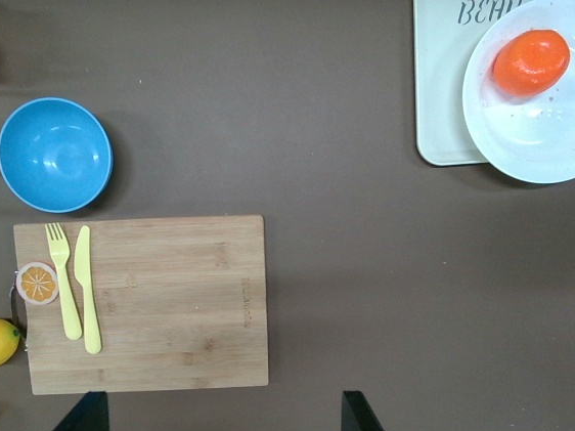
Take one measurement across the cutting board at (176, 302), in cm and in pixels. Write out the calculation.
Actual size ~ 32.4 cm
Edges: (25, 308), (265, 300)
Size in the image = sqrt((265 - 25)**2 + (308 - 300)**2) = 240 px
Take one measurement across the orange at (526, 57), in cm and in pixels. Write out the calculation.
Actual size ~ 7.6 cm
Edges: (510, 41), (553, 84)
Size in the image = sqrt((553 - 510)**2 + (84 - 41)**2) = 61 px
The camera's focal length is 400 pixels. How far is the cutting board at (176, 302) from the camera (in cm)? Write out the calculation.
Distance from the camera = focal length * actual size / size in the image = 400 * 32.4 / 240 = 54.0 cm
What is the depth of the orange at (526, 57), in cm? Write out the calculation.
Distance from the camera = focal length * actual size / size in the image = 400 * 7.6 / 61 = 49.8 cm
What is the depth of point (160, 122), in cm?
52.1
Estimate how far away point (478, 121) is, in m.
0.53
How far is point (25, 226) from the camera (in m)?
0.52
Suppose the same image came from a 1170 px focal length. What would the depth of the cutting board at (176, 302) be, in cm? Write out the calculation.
Distance from the camera = focal length * actual size / size in the image = 1170 * 32.4 / 240 = 157.9 cm
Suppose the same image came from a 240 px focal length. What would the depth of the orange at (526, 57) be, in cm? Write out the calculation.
Distance from the camera = focal length * actual size / size in the image = 240 * 7.6 / 61 = 29.9 cm
